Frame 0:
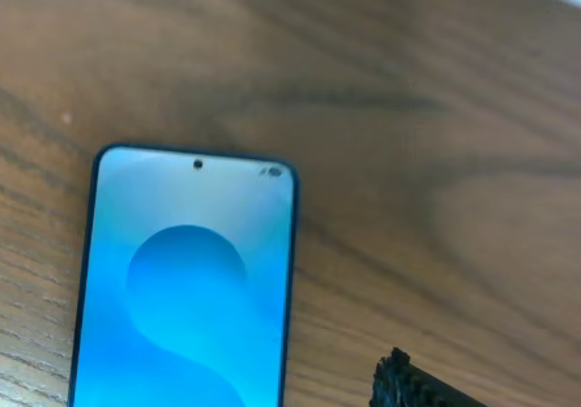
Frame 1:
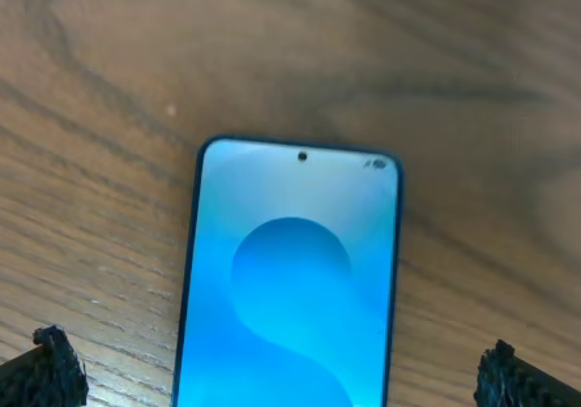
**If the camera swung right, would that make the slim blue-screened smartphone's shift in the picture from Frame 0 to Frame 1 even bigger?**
no

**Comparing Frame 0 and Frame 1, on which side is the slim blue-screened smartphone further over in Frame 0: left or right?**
left

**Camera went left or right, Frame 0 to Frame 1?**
left

